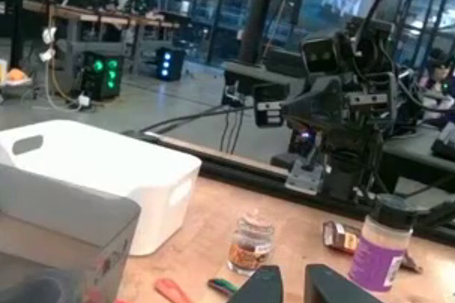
Moving the jar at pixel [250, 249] over to the white bin at pixel [63, 150] requires a horizontal shift in the frame to the left.
Vertical direction in the photo, the jar to the white bin at pixel [63, 150]: up.
